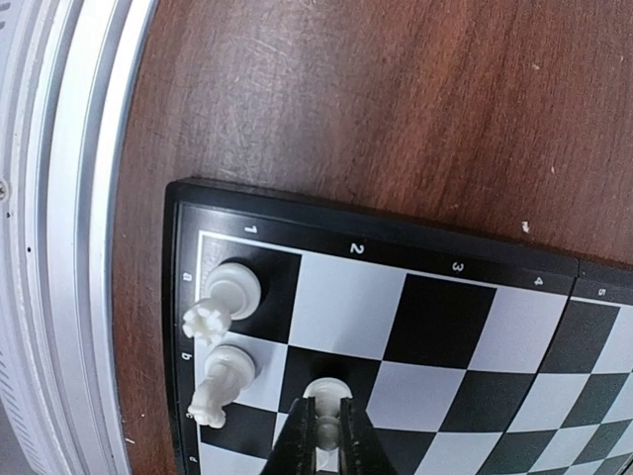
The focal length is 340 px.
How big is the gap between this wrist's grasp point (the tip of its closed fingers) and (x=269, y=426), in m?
0.037

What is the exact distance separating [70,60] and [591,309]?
233 millimetres

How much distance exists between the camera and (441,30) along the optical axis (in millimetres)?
94

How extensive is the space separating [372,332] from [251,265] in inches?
1.70

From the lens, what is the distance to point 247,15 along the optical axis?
97 mm

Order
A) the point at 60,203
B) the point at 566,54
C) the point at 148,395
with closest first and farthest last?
the point at 566,54 < the point at 60,203 < the point at 148,395

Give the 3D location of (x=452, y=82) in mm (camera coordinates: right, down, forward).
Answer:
(44, -51, 98)

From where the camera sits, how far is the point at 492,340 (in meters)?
0.101

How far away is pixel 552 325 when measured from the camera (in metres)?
0.099

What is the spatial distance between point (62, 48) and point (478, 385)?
21.8 centimetres

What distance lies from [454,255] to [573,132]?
0.071 m

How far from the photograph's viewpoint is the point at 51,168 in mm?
113

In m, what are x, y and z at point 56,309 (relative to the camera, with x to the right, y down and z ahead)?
(-0.134, 0.038, 0.131)

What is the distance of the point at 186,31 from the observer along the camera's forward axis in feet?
0.326

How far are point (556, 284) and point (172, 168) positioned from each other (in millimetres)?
141

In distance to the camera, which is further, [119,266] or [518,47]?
[119,266]

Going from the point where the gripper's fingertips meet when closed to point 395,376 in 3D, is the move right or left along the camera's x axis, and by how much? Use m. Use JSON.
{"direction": "right", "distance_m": 0.023}

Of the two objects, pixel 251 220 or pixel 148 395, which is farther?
pixel 148 395

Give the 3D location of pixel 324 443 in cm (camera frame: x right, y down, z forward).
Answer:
(0.1, 5.7, 8.0)

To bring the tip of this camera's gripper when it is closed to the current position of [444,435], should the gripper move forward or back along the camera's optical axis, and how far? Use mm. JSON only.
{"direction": "forward", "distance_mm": 20}

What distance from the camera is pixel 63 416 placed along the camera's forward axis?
5.96 inches

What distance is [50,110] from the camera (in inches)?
4.21

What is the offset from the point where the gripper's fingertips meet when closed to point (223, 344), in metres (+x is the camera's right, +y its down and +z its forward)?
(-0.035, -0.017, 0.016)

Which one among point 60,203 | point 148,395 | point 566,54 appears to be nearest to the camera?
point 566,54

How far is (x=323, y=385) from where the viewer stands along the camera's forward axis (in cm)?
9.9

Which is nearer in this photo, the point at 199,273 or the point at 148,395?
the point at 199,273

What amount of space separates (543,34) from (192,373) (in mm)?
183
